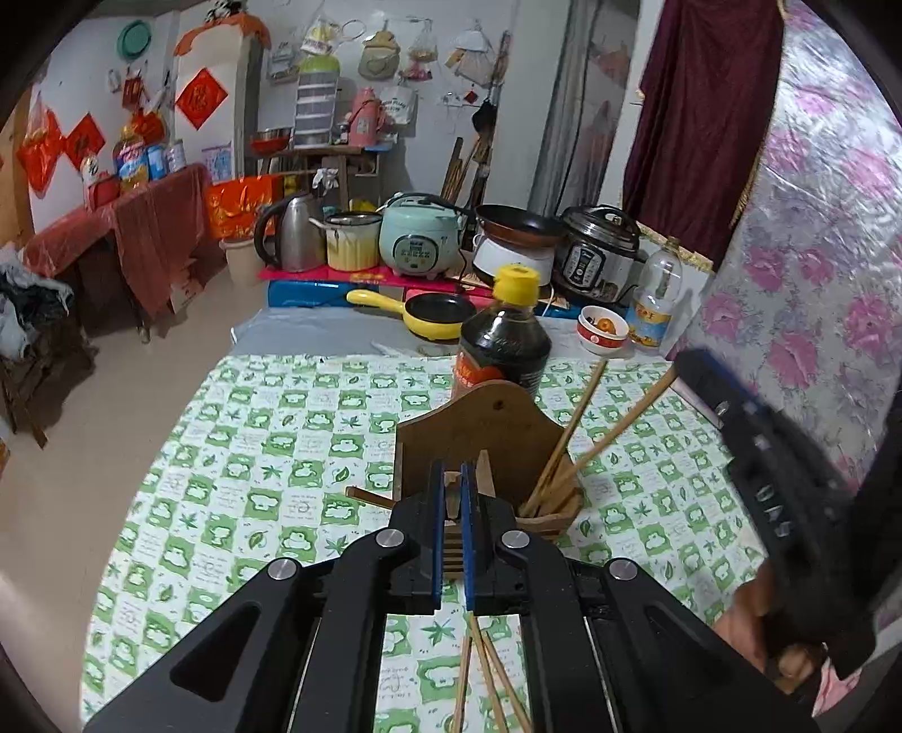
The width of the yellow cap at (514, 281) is 0.03 m.
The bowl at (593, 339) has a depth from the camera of 0.70 m.
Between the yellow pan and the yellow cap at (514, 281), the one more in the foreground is the yellow cap.
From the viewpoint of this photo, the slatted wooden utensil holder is 0.26 m away.
